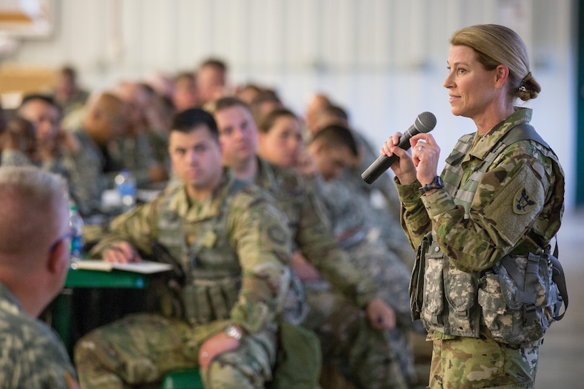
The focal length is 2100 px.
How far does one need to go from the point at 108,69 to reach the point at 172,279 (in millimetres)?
18881

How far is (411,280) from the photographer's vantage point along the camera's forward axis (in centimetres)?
554

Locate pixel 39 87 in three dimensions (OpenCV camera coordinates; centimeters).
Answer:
(-301, -128, 2506)

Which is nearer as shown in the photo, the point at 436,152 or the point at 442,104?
the point at 436,152

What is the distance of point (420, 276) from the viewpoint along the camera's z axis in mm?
5474

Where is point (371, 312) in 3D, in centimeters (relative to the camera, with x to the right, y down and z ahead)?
(32, 48, 856)

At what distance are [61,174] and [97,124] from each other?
3141 mm

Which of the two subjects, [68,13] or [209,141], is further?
[68,13]

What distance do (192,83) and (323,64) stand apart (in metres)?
7.12

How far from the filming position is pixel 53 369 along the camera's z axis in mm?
3527

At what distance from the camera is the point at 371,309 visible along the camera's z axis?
8.56 metres

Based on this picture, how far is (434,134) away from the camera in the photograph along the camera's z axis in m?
25.0

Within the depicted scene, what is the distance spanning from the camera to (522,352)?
17.3 feet

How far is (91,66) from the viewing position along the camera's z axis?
1059 inches

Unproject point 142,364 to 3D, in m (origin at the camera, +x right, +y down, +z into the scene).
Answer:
(-0.56, 0.63, 7.82)

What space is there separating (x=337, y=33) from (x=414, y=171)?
21.1 meters

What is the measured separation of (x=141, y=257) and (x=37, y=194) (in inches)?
184

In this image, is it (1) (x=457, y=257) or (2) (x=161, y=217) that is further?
(2) (x=161, y=217)

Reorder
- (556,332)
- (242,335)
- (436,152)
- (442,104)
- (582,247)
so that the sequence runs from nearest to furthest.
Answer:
(436,152) < (242,335) < (556,332) < (582,247) < (442,104)

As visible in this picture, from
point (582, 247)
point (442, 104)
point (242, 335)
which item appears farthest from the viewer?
point (442, 104)

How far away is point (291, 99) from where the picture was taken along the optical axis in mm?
26504

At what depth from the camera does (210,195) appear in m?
8.25

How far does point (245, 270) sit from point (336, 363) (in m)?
1.68
